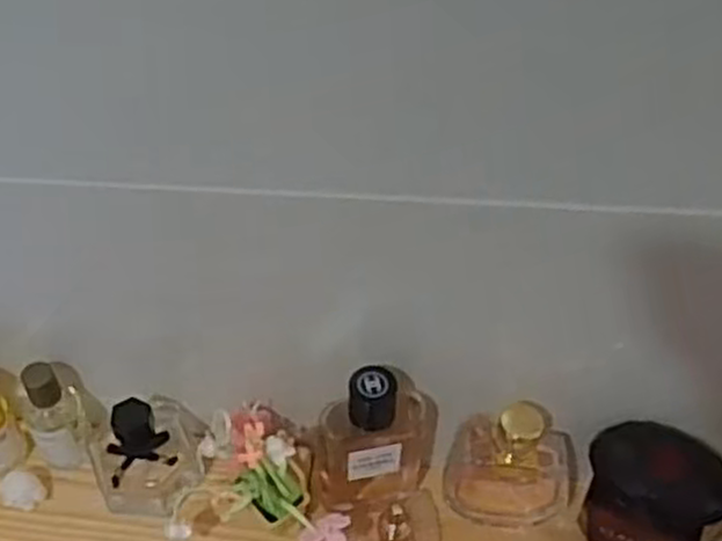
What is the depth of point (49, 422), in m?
0.57
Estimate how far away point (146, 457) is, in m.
0.55
